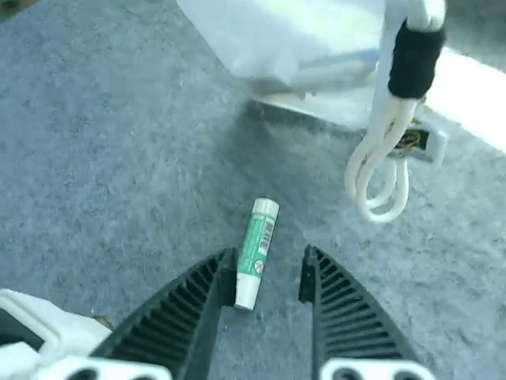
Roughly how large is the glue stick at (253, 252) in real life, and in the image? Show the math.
Actual size ≈ 8.3 cm
Edges: (240, 307), (267, 198)
Size in the image = √((267 - 240)² + (307 - 198)²) = 112 px
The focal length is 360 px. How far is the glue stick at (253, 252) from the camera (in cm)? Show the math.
Depth = focal length × actual size / size in the image = 360 × 8.3 / 112 = 26.7 cm
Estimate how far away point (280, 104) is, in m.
0.332
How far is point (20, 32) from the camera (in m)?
0.461
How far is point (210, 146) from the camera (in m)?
0.327
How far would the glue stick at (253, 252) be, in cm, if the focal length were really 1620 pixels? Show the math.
Depth = focal length × actual size / size in the image = 1620 × 8.3 / 112 = 120.1 cm
